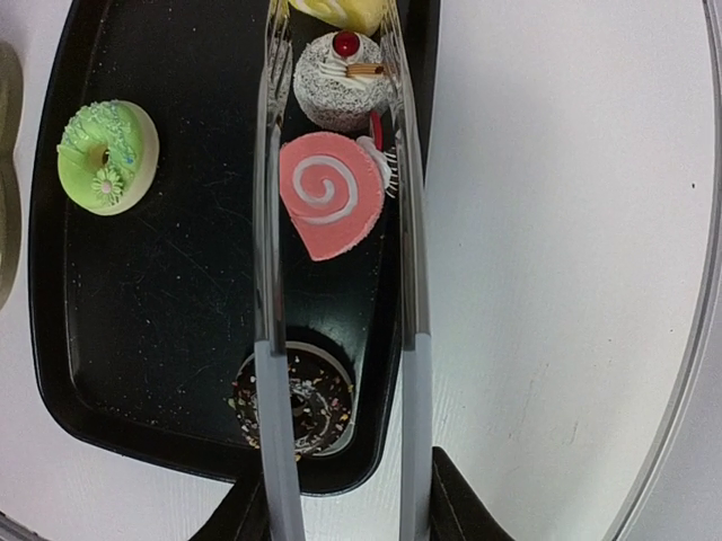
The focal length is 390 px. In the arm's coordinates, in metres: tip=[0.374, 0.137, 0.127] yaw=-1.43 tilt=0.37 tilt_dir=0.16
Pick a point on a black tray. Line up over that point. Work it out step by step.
Black tray: pixel (169, 293)
Spot straight below the gripper: (351, 341)
Gap right in the image ≈ -0.110 m
Gap up in the image ≈ 0.029 m
Image right, in the arm's axes = (cos(yaw), sin(yaw)) = (cos(-1.43), sin(-1.43)) = (0.140, -0.990)
Image up, in the arm's axes = (-sin(yaw), cos(yaw)) = (0.990, 0.140)
Move = gap right · image right + gap up · image up = -0.110 · (0.140, -0.990) + 0.029 · (0.990, 0.140) = (0.013, 0.113) m
New position = tip + move = (0.374, 0.137) + (0.013, 0.113) = (0.387, 0.250) m
Distance to move = √(0.013² + 0.113²) = 0.114 m
Lined up already (within 0.02 m)? 0.114 ≥ 0.02, so no
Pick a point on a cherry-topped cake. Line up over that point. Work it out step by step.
Cherry-topped cake: pixel (339, 79)
Spot straight below the gripper: (351, 341)
Gap right in the image ≈ -0.004 m
Gap up in the image ≈ 0.138 m
Image right, in the arm's axes = (cos(yaw), sin(yaw)) = (cos(-1.43), sin(-1.43)) = (0.140, -0.990)
Image up, in the arm's axes = (-sin(yaw), cos(yaw)) = (0.990, 0.140)
Move = gap right · image right + gap up · image up = -0.004 · (0.140, -0.990) + 0.138 · (0.990, 0.140) = (0.136, 0.023) m
New position = tip + move = (0.374, 0.137) + (0.136, 0.023) = (0.510, 0.160) m
Distance to move = √(0.136² + 0.023²) = 0.138 m
Lined up already (within 0.02 m)? 0.138 ≥ 0.02, so no
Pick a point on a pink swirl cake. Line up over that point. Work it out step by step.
Pink swirl cake: pixel (327, 209)
Spot straight below the gripper: (351, 341)
Gap right in the image ≈ -0.009 m
Gap up in the image ≈ 0.073 m
Image right, in the arm's axes = (cos(yaw), sin(yaw)) = (cos(-1.43), sin(-1.43)) = (0.140, -0.990)
Image up, in the arm's axes = (-sin(yaw), cos(yaw)) = (0.990, 0.140)
Move = gap right · image right + gap up · image up = -0.009 · (0.140, -0.990) + 0.073 · (0.990, 0.140) = (0.071, 0.019) m
New position = tip + move = (0.374, 0.137) + (0.071, 0.019) = (0.445, 0.156) m
Distance to move = √(0.071² + 0.019²) = 0.073 m
Lined up already (within 0.02 m)? 0.073 ≥ 0.02, so no
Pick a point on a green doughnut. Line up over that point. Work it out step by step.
Green doughnut: pixel (107, 156)
Spot straight below the gripper: (351, 341)
Gap right in the image ≈ -0.143 m
Gap up in the image ≈ 0.114 m
Image right, in the arm's axes = (cos(yaw), sin(yaw)) = (cos(-1.43), sin(-1.43)) = (0.140, -0.990)
Image up, in the arm's axes = (-sin(yaw), cos(yaw)) = (0.990, 0.140)
Move = gap right · image right + gap up · image up = -0.143 · (0.140, -0.990) + 0.114 · (0.990, 0.140) = (0.093, 0.158) m
New position = tip + move = (0.374, 0.137) + (0.093, 0.158) = (0.467, 0.295) m
Distance to move = √(0.093² + 0.158²) = 0.183 m
Lined up already (within 0.02 m)? 0.183 ≥ 0.02, so no
